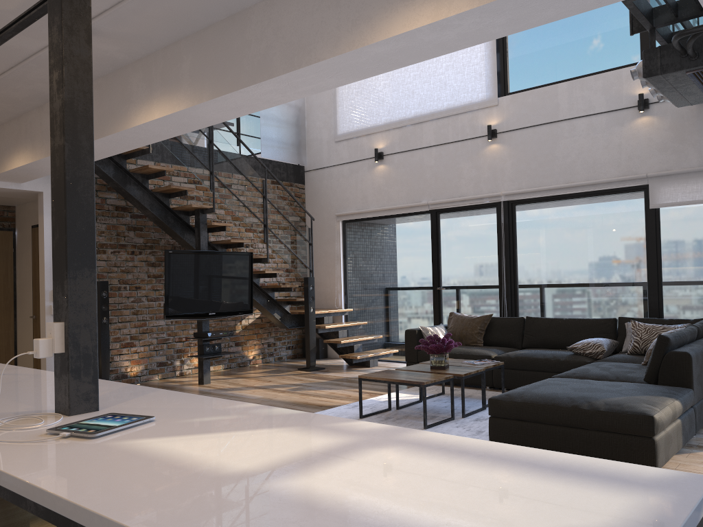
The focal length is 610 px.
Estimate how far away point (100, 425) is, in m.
1.74
